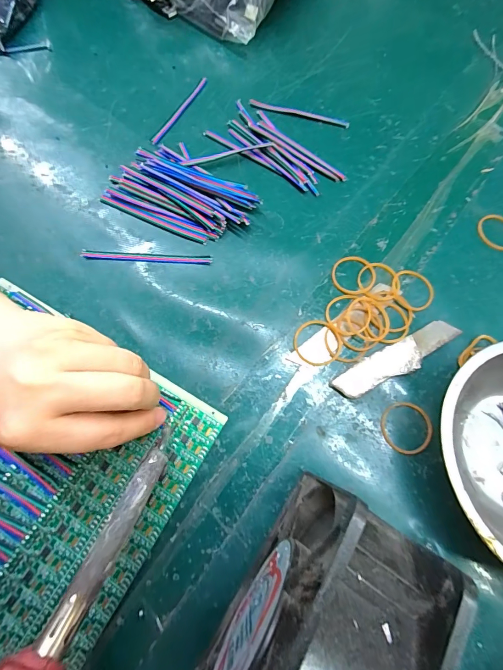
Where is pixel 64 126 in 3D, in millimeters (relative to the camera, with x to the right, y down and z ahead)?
(-169, -193, 300)

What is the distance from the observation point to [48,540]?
0.700 feet

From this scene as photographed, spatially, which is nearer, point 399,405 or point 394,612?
point 394,612

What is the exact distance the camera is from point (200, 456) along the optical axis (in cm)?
22.4

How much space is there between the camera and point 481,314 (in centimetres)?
24.8

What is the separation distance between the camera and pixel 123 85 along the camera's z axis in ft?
1.040

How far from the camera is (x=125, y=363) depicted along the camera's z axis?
0.189 metres

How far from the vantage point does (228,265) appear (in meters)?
0.262

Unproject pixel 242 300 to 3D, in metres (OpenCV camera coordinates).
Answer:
(-0.005, -0.028, 0.253)

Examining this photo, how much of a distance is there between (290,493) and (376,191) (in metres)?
0.244

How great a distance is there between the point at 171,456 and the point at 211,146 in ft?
0.843

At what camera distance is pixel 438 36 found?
338 mm

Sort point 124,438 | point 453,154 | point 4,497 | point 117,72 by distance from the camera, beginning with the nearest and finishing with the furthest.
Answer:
point 124,438 < point 4,497 < point 453,154 < point 117,72

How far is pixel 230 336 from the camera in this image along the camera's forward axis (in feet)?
0.806

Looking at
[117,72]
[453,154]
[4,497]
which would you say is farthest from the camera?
[117,72]

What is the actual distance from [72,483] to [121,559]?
0.169 feet

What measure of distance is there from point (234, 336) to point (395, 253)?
145 millimetres

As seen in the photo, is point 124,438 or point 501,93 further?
point 501,93

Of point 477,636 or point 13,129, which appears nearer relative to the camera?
point 477,636

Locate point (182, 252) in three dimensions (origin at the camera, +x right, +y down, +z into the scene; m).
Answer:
(-0.052, -0.067, 0.267)

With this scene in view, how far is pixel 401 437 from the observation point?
226 mm

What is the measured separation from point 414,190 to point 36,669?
1.170 ft

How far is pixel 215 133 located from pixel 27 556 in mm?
332
